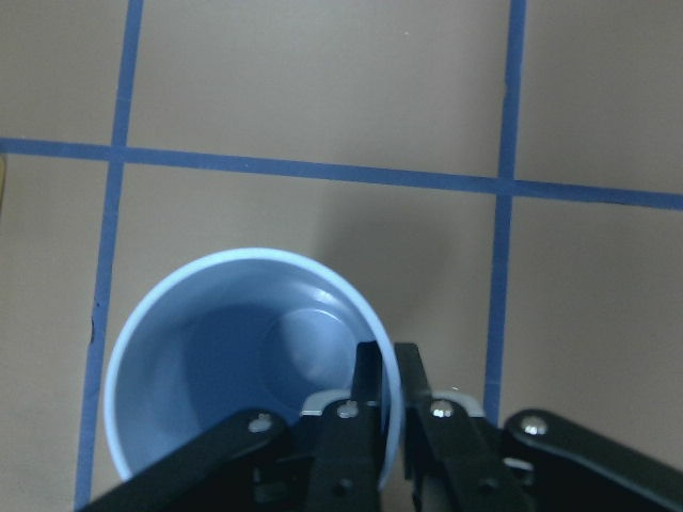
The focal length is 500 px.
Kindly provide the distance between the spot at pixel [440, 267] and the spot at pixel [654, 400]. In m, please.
approximately 0.147 m
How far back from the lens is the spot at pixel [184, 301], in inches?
approximately 6.5 in
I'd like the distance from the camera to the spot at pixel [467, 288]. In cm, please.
approximately 29.6 cm
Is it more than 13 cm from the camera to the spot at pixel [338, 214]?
yep
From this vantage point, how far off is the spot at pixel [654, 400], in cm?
approximately 29.1 cm
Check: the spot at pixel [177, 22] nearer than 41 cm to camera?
yep
